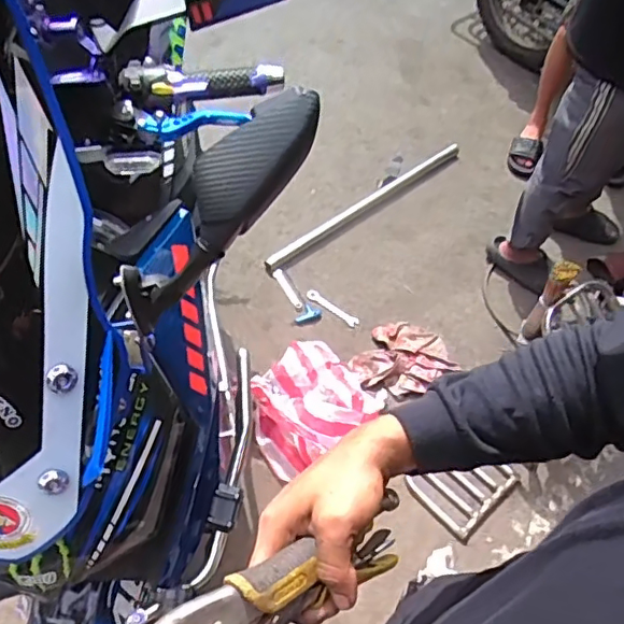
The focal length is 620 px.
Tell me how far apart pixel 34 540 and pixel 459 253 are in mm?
1625

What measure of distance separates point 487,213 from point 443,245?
245 millimetres

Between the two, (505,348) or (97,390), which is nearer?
(97,390)

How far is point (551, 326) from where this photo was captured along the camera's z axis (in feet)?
5.04

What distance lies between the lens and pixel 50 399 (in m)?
0.61

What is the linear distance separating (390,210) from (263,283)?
0.51 metres

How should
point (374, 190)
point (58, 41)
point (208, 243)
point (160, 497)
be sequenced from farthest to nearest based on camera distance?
point (374, 190), point (160, 497), point (58, 41), point (208, 243)

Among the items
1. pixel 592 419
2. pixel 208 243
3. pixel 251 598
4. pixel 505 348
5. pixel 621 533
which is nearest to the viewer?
pixel 621 533

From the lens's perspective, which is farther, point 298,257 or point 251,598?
point 298,257

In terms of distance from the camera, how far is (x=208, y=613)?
353 millimetres

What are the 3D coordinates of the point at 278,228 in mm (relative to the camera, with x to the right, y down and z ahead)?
(-113, -269, 2049)

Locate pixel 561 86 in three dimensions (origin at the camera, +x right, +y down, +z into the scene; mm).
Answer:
(803, -721, 2066)

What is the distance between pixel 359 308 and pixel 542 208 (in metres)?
0.59

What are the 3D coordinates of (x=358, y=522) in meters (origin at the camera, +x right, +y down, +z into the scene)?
(0.031, 0.140, 0.400)

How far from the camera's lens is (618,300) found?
1741mm

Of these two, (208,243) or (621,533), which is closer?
(621,533)

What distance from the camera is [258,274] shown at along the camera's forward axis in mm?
2026

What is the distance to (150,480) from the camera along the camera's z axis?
827 millimetres

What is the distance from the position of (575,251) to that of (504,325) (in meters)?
0.41

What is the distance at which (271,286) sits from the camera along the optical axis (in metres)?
1.97

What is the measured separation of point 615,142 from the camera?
1.52m

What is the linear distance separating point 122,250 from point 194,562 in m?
0.52

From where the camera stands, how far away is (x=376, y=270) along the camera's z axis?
6.657 feet
